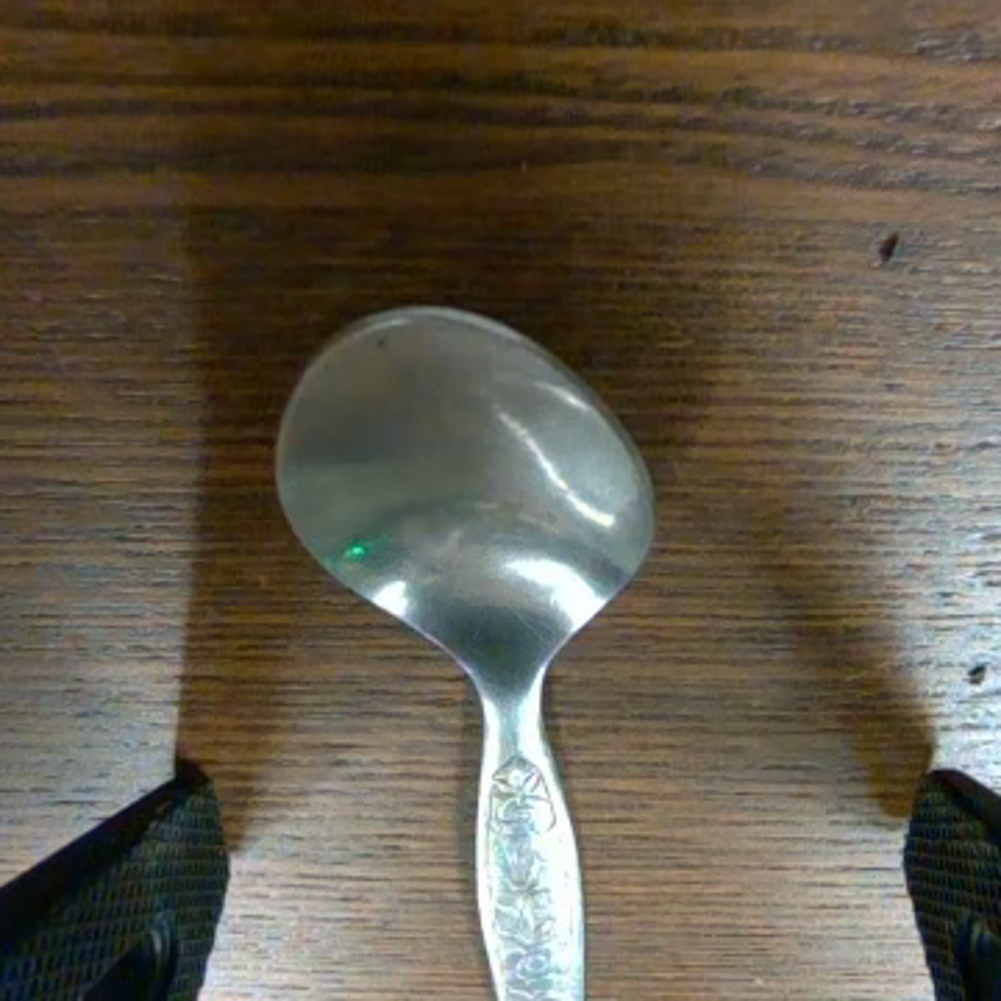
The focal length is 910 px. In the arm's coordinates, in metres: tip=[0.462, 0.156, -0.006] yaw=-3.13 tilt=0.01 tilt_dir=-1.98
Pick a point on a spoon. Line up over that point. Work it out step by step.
Spoon: pixel (462, 476)
Going straight down, the gripper lands at: (564, 815)
Error right in the image: about -0.009 m
Error up in the image: about 0.042 m
Image right, in the arm's axes = (cos(yaw), sin(yaw)) = (cos(-3.13), sin(-3.13)) = (-1.000, -0.012)
Image up, in the arm's axes = (-sin(yaw), cos(yaw)) = (0.012, -1.000)
Move = error right * image right + error up * image up = -0.009 * (-1.000, -0.012) + 0.042 * (0.012, -1.000) = (0.010, -0.042) m
Goal = tip + move = (0.462, 0.156) + (0.010, -0.042) = (0.472, 0.114) m
Length of the move = sqrt(0.010^2 + (-0.042)^2) = 0.043 m
Already lined up (within 0.02 m)? 0.043 >= 0.02, so no
